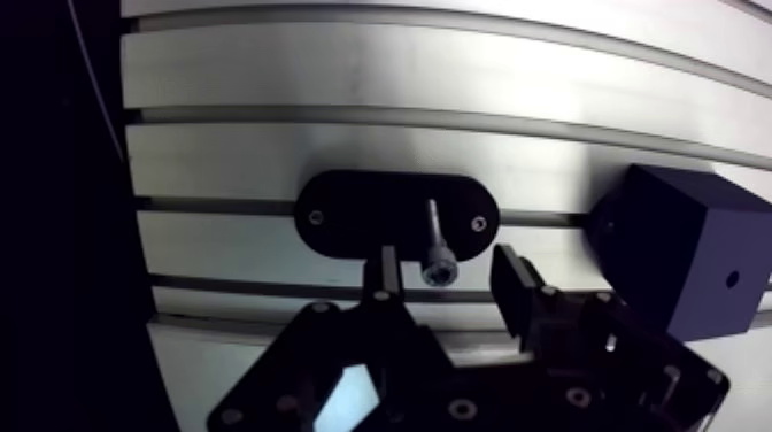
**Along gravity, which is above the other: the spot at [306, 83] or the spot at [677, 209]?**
spot at [677, 209]

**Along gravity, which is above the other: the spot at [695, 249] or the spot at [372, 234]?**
spot at [695, 249]

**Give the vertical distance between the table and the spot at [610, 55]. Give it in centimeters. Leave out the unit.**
0.0

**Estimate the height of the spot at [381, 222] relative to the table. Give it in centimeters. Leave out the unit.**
1.6

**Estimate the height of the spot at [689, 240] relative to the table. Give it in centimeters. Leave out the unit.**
6.4

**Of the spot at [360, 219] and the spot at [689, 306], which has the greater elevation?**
spot at [689, 306]

